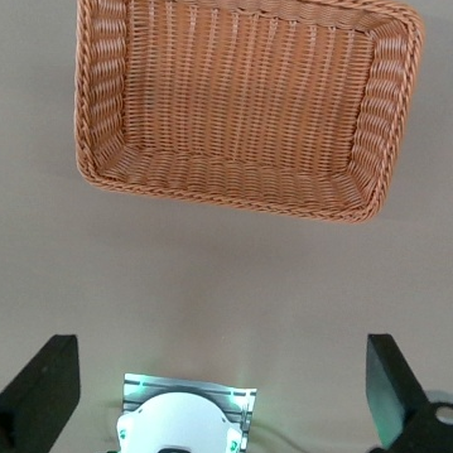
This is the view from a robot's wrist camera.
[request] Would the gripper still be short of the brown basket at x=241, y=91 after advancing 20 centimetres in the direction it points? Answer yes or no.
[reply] Yes
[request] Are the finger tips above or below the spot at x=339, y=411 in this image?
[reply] Above
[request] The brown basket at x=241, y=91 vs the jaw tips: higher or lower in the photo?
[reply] Higher
